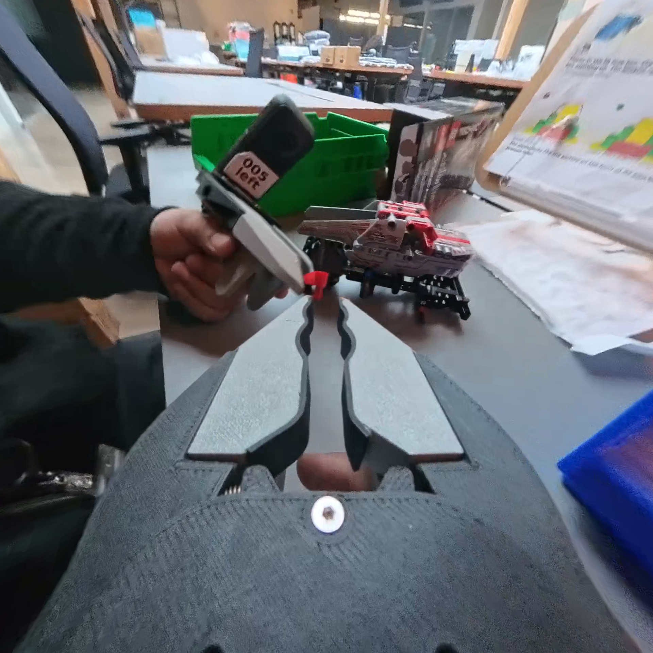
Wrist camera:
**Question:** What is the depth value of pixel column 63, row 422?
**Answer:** About 7.9 inches.

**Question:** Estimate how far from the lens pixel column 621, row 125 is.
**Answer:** About 12.4 inches.

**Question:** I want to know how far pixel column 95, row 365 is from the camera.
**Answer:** About 9.4 inches.

